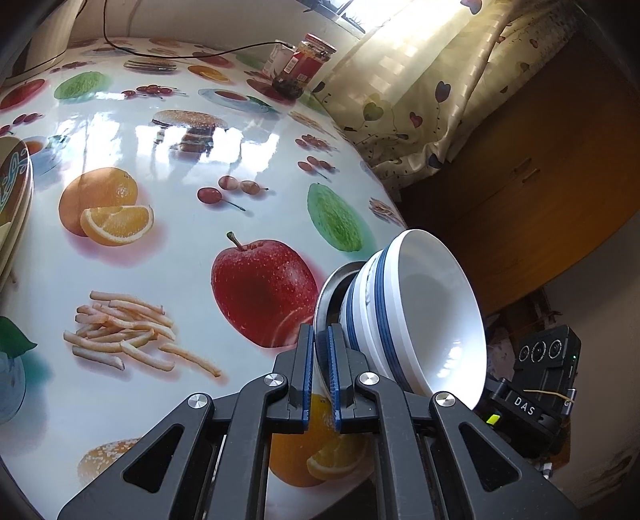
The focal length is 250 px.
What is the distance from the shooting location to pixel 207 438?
0.186ft

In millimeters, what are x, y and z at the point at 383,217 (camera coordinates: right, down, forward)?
(91, -72, 332)

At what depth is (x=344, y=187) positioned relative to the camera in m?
0.309

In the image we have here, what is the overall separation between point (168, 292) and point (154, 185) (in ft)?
0.285

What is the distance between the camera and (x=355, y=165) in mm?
369

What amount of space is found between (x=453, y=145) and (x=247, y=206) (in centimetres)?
98.1

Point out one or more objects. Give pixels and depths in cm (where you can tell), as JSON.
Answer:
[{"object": "jar", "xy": [306, 64], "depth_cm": 32.8}, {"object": "patterned plate", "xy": [14, 192]}, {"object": "metal plate", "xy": [330, 288]}, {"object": "table", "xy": [132, 132], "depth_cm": 15.0}]

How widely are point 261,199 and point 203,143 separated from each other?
0.283 feet

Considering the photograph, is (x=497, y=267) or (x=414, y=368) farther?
(x=497, y=267)

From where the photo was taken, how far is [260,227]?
193mm

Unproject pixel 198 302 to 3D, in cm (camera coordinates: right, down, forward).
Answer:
(-7.2, 2.0, 13.4)

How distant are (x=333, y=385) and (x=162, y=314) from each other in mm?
102

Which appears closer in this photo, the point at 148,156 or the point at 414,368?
the point at 414,368

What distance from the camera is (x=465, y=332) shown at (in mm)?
157

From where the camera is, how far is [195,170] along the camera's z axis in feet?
0.584

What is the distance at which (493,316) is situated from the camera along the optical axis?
95.9cm

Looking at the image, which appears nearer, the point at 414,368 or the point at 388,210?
the point at 414,368

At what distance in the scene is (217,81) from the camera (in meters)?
0.278
